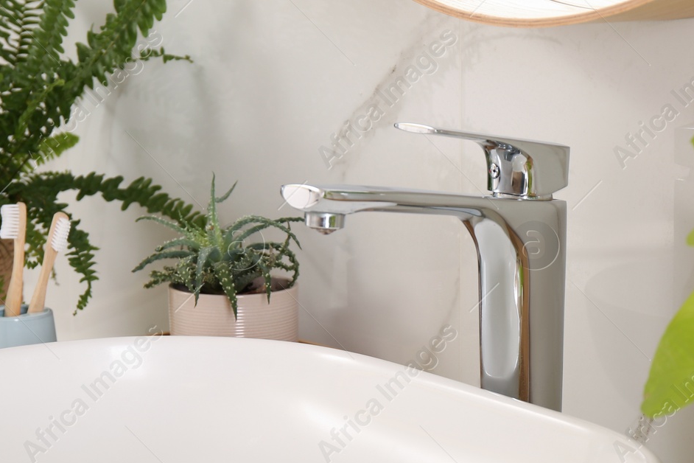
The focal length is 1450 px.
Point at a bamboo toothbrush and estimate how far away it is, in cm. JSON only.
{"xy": [20, 238], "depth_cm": 128.8}
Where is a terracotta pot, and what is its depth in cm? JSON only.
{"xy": [245, 318], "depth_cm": 125.4}
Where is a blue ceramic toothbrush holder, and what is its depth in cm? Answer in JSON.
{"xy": [10, 328], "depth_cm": 126.9}
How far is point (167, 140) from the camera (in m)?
1.505
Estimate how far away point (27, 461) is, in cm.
116.4
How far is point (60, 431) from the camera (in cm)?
118.2
